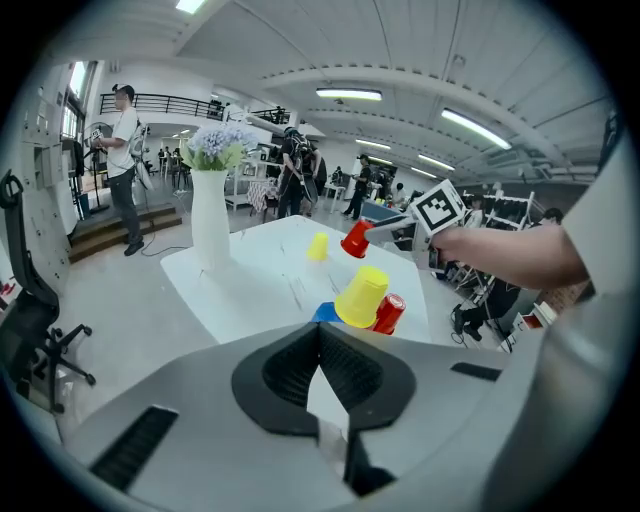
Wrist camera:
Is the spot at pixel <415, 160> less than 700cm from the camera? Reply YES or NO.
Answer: YES
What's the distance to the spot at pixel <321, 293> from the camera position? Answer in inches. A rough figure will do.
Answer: 15
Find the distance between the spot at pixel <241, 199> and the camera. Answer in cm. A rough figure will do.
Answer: 279
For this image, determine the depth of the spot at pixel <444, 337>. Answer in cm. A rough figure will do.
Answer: 119
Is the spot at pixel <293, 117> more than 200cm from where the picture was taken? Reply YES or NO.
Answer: YES
